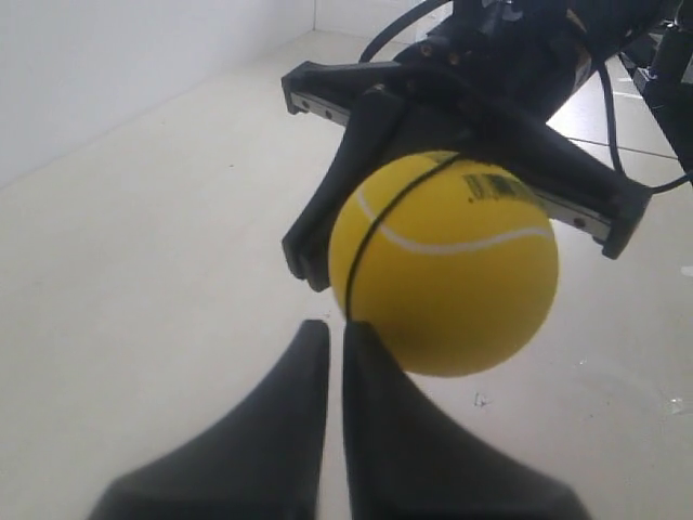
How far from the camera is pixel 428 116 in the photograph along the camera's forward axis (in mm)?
196

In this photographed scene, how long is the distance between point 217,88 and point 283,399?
791 millimetres

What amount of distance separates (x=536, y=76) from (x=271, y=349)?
0.805 ft

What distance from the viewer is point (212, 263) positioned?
17.63 inches

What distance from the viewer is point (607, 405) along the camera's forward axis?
0.350 m

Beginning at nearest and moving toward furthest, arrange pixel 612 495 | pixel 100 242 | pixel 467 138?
pixel 467 138
pixel 612 495
pixel 100 242

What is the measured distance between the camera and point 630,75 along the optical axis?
41.64 inches

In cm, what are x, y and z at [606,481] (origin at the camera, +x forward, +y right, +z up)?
(30.4, 14.8, -13.9)

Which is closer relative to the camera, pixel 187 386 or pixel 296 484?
pixel 296 484

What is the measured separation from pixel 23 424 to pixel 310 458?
0.314m

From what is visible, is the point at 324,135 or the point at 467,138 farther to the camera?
the point at 324,135

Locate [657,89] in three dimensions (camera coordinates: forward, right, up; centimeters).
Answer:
(95.8, 55.7, 26.1)

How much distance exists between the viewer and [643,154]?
716 millimetres

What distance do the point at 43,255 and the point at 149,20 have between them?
1.135 ft

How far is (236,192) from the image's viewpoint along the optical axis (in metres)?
0.551

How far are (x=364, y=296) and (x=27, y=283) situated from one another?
1.228 feet

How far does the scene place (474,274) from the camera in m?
0.129

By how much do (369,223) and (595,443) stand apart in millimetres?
271

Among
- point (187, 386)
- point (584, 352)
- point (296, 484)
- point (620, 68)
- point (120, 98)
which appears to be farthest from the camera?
point (620, 68)

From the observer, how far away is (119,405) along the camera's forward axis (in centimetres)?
32.5

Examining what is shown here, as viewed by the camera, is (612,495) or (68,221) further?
(68,221)

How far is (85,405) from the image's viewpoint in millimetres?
324

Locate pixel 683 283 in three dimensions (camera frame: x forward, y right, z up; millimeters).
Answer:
(471, 297, -41)
